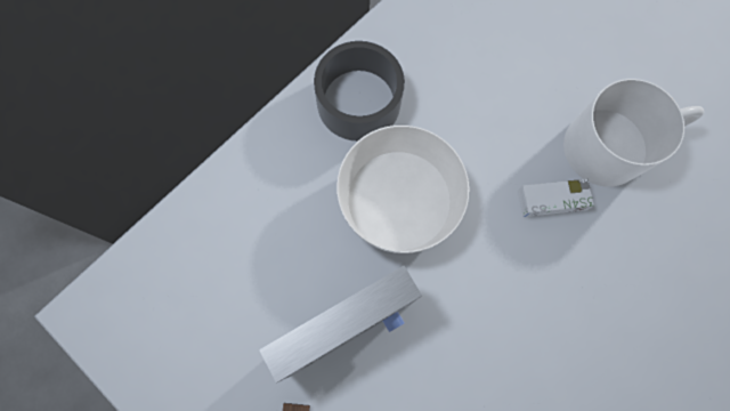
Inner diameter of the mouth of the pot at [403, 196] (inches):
4.8 inches
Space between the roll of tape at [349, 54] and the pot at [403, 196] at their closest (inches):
0.5 inches
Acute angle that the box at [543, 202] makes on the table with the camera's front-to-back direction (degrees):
79 degrees
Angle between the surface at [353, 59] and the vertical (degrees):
0 degrees
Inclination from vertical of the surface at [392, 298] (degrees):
90 degrees
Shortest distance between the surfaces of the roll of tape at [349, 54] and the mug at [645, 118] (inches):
7.0 inches
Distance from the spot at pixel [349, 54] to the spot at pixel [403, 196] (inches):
6.3 inches
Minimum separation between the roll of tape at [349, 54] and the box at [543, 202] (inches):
5.8 inches
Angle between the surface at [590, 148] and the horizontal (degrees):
90 degrees
